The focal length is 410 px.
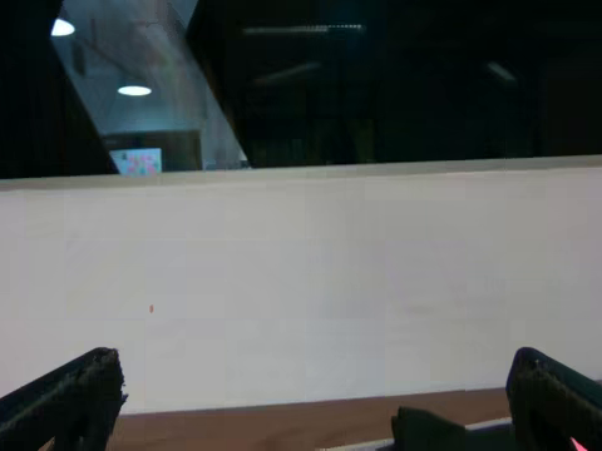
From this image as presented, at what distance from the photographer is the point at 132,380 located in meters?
0.639

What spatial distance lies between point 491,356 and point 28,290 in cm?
74.0

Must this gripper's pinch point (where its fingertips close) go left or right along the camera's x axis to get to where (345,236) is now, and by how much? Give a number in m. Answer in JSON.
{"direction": "right", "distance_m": 0.069}

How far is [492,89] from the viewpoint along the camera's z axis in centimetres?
69.2

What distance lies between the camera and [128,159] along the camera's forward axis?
0.669 m

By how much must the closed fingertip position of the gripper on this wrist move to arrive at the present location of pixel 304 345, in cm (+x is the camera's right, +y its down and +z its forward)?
(0.5, 15.6, 55.2)

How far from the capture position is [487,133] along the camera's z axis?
2.292ft

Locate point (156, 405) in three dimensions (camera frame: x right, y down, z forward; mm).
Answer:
(-229, 285, 644)

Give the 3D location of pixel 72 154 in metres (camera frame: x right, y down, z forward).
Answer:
(-0.371, -0.115, 0.663)

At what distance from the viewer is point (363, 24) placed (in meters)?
0.670

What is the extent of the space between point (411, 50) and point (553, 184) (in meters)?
0.319

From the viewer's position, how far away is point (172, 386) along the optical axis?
642mm

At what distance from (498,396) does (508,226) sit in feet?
0.899

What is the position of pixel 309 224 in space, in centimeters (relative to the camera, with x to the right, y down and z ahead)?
(1.3, -0.1, 63.0)

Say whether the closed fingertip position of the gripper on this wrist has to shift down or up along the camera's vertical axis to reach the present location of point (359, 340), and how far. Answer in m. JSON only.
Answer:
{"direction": "down", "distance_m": 0.150}

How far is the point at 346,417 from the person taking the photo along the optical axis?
604 mm

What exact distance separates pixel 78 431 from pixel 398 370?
2.099ft

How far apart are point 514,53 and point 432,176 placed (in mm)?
278

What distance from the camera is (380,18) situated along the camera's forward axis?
670mm

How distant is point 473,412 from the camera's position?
1.962 ft

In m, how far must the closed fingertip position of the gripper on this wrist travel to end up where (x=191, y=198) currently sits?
0.553

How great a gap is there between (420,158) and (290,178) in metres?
0.237
